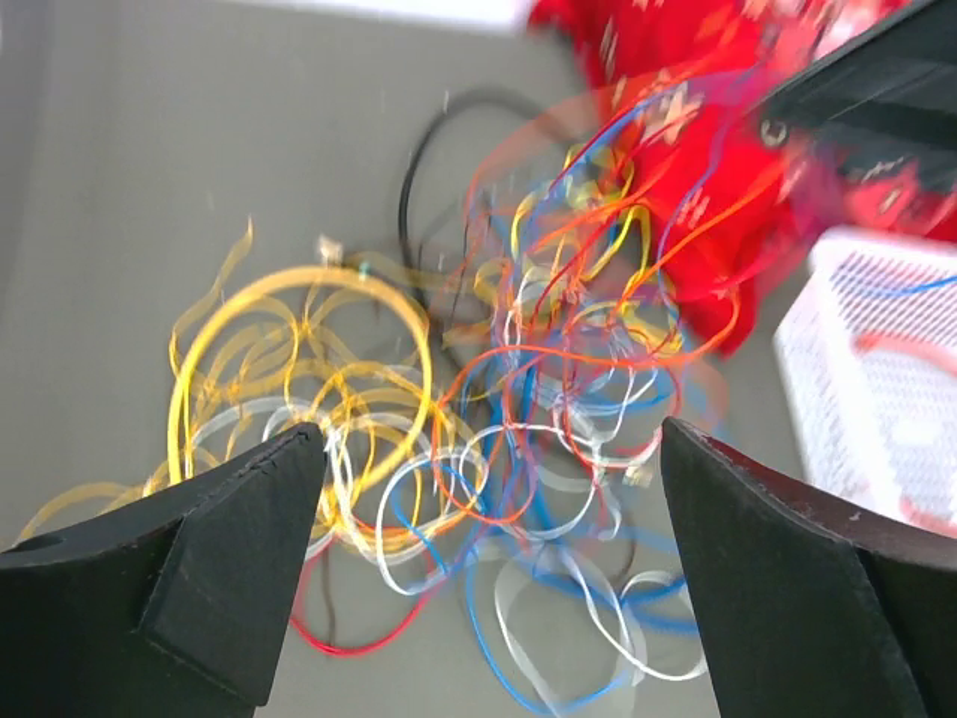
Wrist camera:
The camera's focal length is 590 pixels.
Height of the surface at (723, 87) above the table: 4.5 in
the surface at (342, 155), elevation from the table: 0.0 in
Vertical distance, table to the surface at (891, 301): 2.2 in
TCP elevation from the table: 10.1 in
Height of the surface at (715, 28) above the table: 5.1 in
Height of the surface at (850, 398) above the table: 3.9 in
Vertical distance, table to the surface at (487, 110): 0.0 in
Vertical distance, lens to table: 15.4 in
